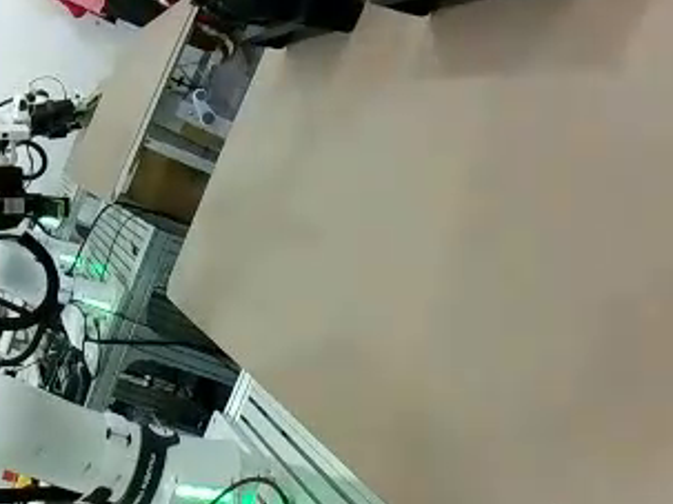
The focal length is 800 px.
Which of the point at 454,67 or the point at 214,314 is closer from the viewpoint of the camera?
the point at 454,67

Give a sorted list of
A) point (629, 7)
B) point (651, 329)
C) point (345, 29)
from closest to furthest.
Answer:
point (651, 329), point (629, 7), point (345, 29)

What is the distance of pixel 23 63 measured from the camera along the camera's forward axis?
14.421 ft

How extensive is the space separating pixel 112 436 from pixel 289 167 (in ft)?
1.296

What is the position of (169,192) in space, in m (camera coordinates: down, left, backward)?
(-0.269, 0.729, -3.488)

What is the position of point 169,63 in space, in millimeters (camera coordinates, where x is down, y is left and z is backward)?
(-462, 398, -1891)

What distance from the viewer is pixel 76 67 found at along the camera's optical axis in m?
4.540

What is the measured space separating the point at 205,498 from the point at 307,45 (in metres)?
0.601

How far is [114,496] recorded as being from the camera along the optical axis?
3.094 ft

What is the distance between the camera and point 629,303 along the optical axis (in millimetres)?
411

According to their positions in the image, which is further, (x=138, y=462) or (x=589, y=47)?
(x=138, y=462)

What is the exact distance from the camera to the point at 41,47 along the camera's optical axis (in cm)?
442.7

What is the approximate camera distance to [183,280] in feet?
3.658

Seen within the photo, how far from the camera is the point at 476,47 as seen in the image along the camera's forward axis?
0.655 m

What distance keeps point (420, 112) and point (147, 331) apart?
153.1 cm

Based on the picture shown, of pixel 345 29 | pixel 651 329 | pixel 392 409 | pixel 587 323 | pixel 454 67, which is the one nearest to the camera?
pixel 651 329

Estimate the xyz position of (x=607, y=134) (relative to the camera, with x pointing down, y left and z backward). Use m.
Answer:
(-0.074, -0.167, -0.476)

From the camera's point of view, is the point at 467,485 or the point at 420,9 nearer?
the point at 467,485

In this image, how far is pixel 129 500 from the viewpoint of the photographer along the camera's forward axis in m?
0.956

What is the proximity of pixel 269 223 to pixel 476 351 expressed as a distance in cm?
44.7

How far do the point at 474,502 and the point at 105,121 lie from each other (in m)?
2.259

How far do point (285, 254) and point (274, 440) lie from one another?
0.298 metres

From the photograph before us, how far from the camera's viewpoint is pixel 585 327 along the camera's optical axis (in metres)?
0.435
